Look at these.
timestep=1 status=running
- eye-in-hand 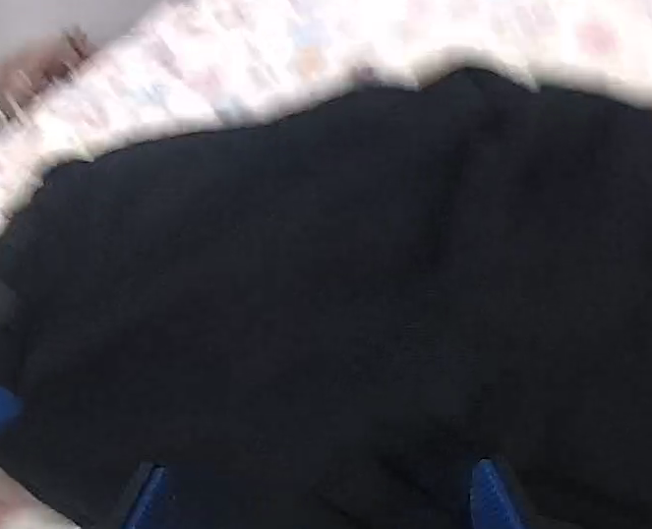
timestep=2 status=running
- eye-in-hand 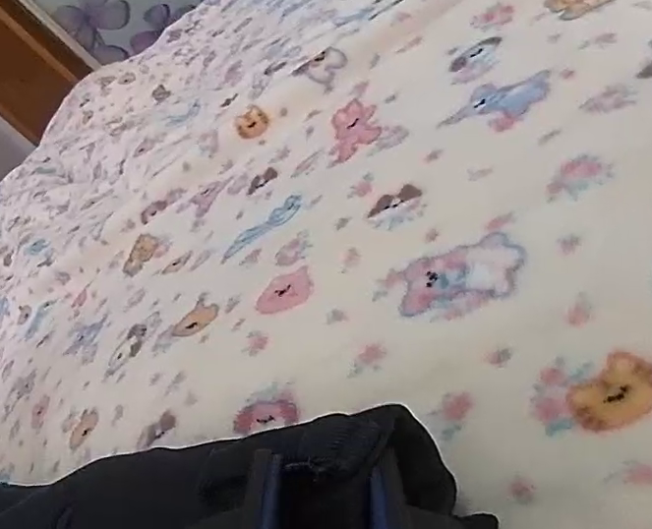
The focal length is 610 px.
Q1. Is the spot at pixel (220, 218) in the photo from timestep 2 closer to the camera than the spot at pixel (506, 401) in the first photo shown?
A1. No.

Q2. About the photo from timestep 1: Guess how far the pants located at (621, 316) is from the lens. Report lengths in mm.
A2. 148

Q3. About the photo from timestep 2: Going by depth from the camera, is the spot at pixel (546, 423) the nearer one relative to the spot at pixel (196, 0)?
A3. Yes.

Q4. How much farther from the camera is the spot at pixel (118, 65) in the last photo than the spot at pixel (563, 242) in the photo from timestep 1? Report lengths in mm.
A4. 975

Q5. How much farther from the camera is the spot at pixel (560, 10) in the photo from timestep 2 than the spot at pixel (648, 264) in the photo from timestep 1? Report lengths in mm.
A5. 85

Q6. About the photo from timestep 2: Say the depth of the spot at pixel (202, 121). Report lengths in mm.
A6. 564

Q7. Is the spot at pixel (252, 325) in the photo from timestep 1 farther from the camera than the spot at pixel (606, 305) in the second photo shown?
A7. Yes.

